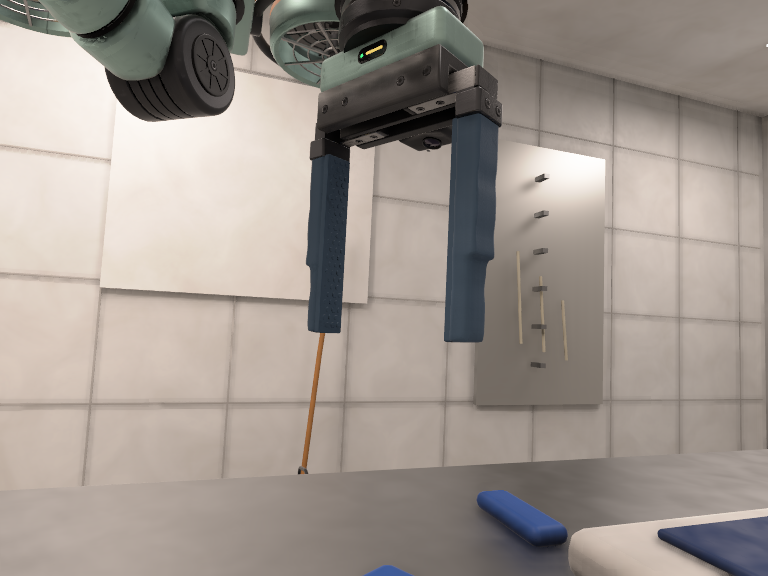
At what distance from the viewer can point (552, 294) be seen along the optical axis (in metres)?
3.32

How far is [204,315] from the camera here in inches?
103.18

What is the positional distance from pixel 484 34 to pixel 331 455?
2815 millimetres

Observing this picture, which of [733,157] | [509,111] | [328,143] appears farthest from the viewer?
[733,157]

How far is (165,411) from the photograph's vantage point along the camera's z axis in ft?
8.30

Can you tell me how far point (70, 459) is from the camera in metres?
2.38

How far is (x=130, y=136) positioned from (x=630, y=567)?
2847mm

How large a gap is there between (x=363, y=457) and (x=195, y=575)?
2723 millimetres

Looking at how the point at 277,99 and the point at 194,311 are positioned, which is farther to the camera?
the point at 277,99

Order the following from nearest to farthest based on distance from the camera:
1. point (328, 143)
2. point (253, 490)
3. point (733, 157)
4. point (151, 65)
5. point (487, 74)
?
point (487, 74)
point (328, 143)
point (253, 490)
point (151, 65)
point (733, 157)

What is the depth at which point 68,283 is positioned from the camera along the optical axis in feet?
7.95

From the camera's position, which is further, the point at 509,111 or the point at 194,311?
the point at 509,111

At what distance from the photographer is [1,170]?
2360mm

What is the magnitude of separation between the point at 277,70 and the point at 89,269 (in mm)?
1502

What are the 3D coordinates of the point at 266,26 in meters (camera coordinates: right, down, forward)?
(-0.681, -1.515, 2.823)

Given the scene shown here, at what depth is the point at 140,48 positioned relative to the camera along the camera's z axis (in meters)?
0.43

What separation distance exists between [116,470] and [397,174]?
2239 mm

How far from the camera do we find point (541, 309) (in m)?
3.22

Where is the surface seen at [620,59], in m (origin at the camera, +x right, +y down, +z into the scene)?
(1.650, -1.594, 3.399)

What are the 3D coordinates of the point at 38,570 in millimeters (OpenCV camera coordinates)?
(-188, 154, 266)

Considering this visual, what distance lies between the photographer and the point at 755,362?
3968mm

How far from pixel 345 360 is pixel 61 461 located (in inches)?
58.61

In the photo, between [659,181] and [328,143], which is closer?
[328,143]
